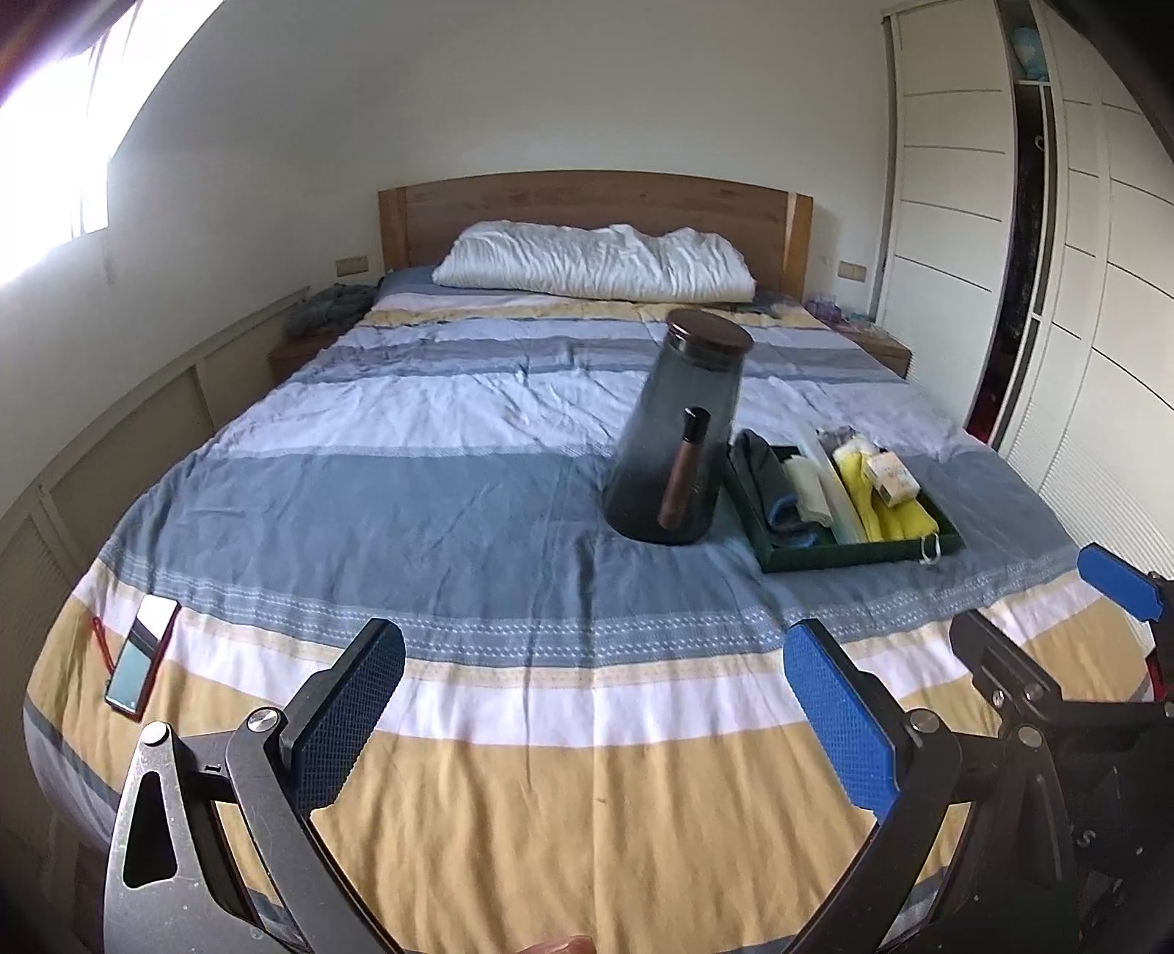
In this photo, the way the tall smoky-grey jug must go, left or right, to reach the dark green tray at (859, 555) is right.
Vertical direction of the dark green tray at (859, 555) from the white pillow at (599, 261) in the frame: down
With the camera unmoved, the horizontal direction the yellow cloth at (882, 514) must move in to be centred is left.
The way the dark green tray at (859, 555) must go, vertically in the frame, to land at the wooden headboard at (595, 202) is up.
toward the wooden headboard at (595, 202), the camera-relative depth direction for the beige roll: farther
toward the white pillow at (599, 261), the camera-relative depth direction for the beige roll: farther
